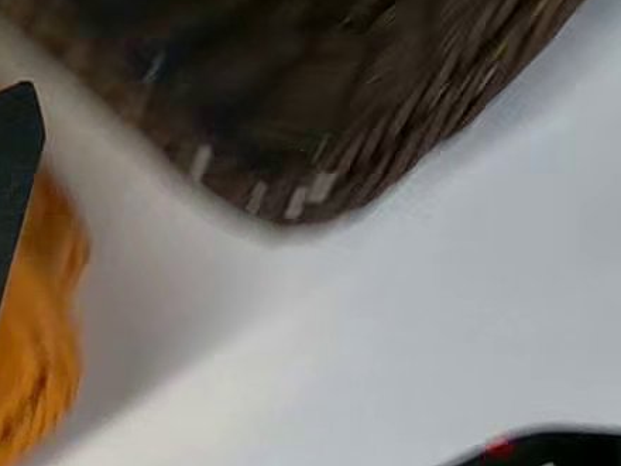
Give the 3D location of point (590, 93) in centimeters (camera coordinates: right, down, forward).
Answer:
(9.7, -4.9, 31.4)

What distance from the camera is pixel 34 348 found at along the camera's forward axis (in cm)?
29.2

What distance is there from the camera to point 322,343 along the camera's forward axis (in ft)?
1.20

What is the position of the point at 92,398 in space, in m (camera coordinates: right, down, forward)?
(-0.094, 0.070, 0.399)

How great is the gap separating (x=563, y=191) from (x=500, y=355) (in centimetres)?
6.7

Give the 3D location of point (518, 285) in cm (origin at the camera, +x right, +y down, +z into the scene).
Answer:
(7.6, 1.9, 33.9)

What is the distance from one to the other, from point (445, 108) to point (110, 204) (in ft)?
0.62

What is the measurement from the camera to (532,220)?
33.1cm

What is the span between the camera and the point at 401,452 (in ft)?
1.20

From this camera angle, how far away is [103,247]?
0.38 m

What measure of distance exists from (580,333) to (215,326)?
142 millimetres

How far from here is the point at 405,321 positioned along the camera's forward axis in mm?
353

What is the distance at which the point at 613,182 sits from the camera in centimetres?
32.0

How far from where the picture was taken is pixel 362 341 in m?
0.36

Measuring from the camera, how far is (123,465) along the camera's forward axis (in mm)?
403
